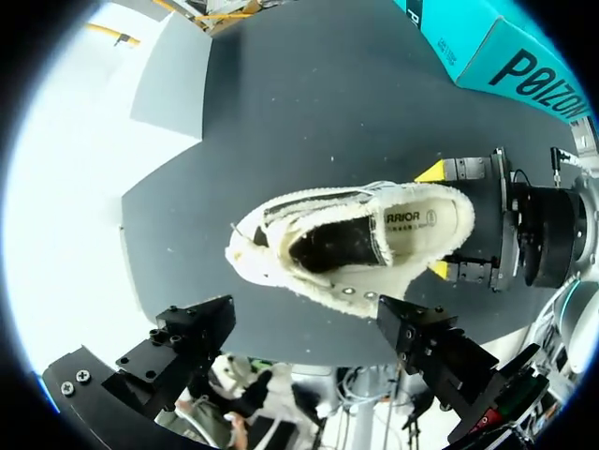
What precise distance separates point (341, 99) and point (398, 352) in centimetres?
25.4

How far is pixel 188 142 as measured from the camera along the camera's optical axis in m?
0.252

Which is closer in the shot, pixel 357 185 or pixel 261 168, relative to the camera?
pixel 357 185

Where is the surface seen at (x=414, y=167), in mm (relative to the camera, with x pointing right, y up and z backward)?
(123, 71, -191)

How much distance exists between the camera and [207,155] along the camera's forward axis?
263 mm

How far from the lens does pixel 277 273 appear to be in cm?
15.6

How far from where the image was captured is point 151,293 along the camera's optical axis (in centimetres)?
36.5

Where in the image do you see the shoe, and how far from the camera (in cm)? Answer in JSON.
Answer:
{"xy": [346, 244], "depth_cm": 15.3}

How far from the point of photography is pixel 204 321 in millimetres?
71

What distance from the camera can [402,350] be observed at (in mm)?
70

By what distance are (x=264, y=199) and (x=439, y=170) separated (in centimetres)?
20.2

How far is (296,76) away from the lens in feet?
0.699

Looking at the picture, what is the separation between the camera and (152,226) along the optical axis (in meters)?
0.324

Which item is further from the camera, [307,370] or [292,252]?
[307,370]

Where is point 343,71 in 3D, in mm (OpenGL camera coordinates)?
(50, 209, -196)

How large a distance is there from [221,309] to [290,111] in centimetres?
23.7

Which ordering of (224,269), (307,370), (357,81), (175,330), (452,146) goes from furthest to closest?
(307,370) > (224,269) > (357,81) > (452,146) > (175,330)

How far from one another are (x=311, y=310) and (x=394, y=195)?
180 mm
